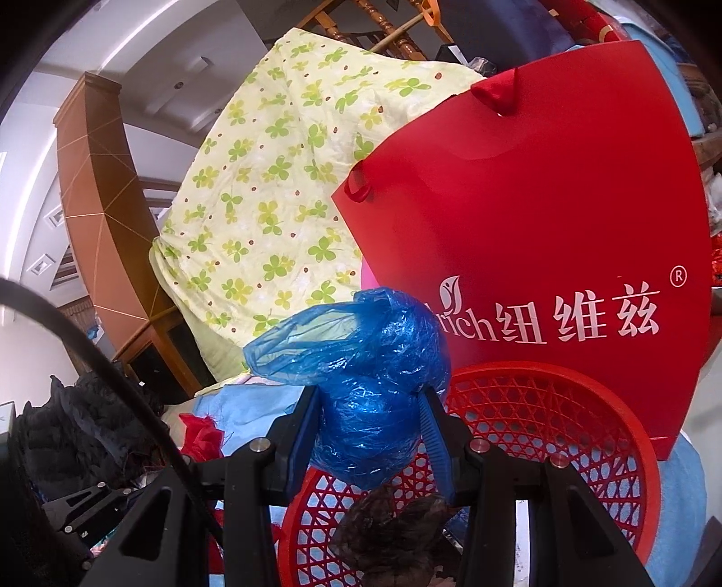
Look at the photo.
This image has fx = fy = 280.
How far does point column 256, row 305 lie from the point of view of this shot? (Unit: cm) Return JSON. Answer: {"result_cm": 102.2}
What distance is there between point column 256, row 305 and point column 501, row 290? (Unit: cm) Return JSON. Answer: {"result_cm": 99.4}
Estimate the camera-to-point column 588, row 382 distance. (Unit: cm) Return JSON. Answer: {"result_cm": 13.7}
